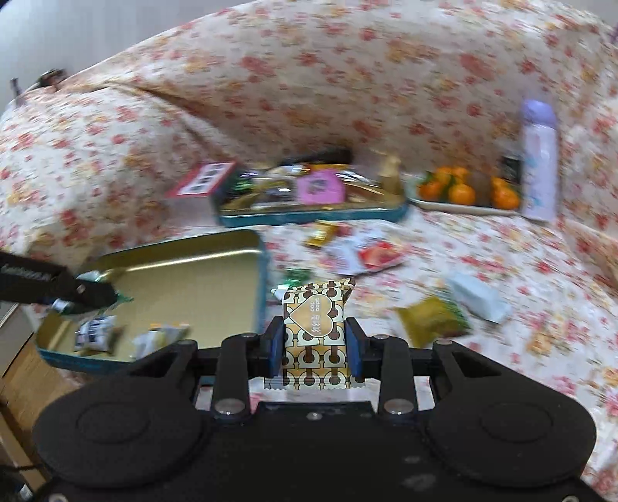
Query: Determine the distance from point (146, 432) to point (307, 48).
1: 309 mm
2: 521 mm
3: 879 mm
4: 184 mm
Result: 2
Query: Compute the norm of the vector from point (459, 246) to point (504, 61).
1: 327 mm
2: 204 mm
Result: 1
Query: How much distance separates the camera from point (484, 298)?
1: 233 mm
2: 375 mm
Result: 1
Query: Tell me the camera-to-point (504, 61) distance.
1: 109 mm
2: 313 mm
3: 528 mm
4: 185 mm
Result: 2
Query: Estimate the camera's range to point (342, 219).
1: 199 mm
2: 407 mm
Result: 2
